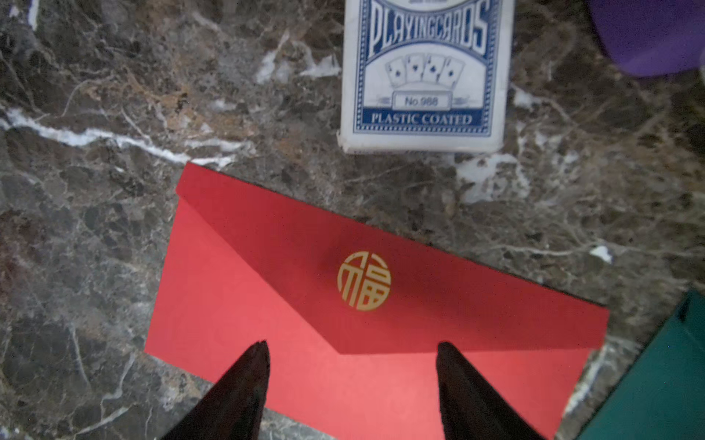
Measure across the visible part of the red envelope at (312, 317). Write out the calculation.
Real size: about 22.0 cm
Opposite edges: (164, 265), (564, 405)
Size in the image = sqrt((564 - 164)^2 + (405 - 265)^2) = 424 px
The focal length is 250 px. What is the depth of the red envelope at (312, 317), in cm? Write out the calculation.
Depth = focal length * real size / size in the image = 250 * 22.0 / 424 = 13.0 cm
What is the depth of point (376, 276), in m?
0.122
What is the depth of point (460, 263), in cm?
12.1
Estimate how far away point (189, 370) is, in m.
0.146
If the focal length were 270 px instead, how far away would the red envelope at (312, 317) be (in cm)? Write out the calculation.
Depth = focal length * real size / size in the image = 270 * 22.0 / 424 = 14.0 cm
